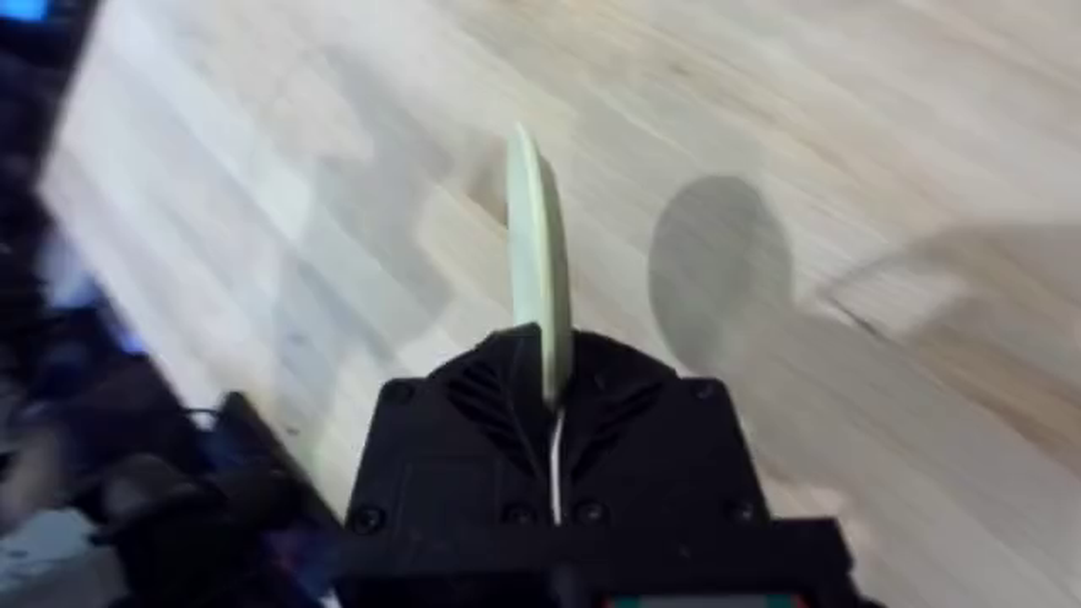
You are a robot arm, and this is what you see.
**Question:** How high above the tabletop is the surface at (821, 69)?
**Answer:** 0.0 cm

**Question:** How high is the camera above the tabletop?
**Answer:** 36.5 cm

